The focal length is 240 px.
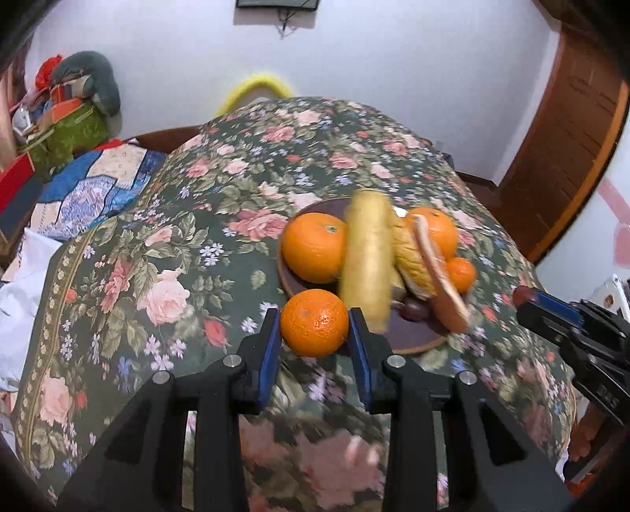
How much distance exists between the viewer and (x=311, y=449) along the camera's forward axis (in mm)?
117

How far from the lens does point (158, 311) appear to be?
0.491 ft

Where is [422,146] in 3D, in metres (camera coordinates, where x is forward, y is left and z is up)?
(0.515, -0.263, 0.267)

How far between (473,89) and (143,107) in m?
2.118

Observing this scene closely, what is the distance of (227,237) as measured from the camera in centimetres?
22.3

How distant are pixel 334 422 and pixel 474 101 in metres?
1.964

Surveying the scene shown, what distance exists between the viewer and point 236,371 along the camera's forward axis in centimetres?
7.1

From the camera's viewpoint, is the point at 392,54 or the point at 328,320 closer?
the point at 328,320

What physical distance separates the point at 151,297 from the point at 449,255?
0.873 ft

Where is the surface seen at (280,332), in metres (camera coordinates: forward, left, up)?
(0.108, 0.017, -0.036)

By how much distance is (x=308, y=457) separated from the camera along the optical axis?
0.370 feet

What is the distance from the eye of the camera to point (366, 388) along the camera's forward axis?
6.9cm

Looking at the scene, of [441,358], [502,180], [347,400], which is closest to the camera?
[347,400]

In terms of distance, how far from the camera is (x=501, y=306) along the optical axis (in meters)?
0.220

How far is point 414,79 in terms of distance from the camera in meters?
1.104

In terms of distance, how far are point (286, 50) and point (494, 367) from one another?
142.4cm

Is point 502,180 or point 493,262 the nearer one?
point 493,262

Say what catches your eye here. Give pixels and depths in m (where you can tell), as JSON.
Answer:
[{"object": "peeled pomelo wedge", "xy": [431, 272], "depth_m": 0.172}, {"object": "wooden door", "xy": [571, 150]}, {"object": "brown plate", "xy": [414, 342], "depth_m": 0.167}, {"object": "dark floral cloth", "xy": [189, 252], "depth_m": 0.194}, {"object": "orange mandarin", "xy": [314, 322], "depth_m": 0.102}, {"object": "yellow corn cob", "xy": [366, 268], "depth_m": 0.151}]
